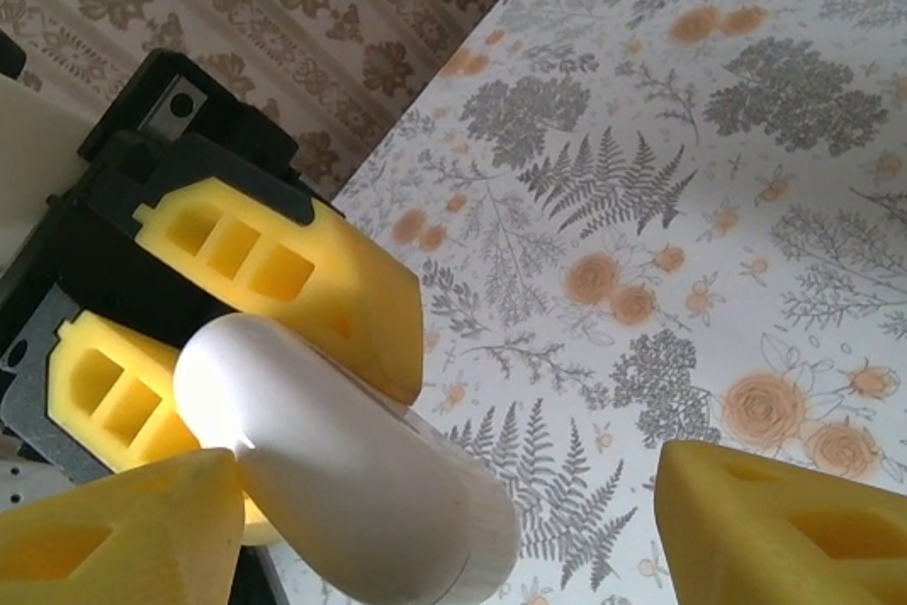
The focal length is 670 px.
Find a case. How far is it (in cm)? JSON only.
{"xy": [343, 471], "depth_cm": 8.7}
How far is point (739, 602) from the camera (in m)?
0.070
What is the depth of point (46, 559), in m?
0.072
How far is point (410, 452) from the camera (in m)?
0.090
